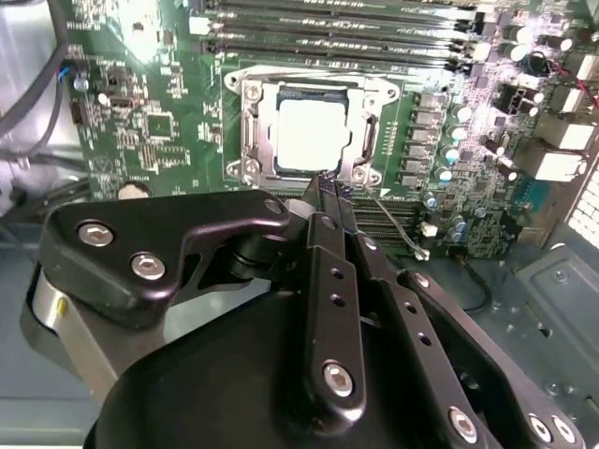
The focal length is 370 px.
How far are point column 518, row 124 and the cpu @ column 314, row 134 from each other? 130 millimetres
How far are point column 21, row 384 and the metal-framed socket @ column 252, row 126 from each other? 175 millimetres
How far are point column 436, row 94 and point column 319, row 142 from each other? 75 millimetres
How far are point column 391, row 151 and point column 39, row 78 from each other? 198 millimetres
